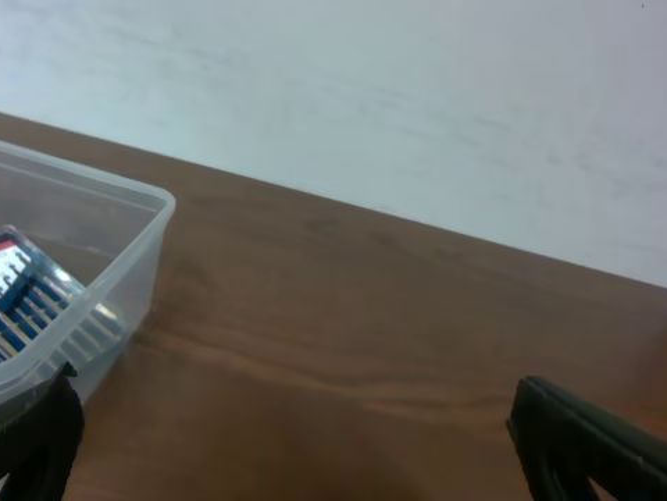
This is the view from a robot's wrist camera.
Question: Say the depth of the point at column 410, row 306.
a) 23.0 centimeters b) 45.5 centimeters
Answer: b

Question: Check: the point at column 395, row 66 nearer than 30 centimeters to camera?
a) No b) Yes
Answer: a

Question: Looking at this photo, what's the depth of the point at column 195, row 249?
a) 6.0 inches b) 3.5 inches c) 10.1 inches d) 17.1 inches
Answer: d

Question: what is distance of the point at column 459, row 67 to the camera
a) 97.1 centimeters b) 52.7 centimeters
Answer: b

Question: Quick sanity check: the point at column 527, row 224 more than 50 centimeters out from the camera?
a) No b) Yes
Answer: b

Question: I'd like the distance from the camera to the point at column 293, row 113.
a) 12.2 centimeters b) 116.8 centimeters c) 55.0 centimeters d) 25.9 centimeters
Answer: c

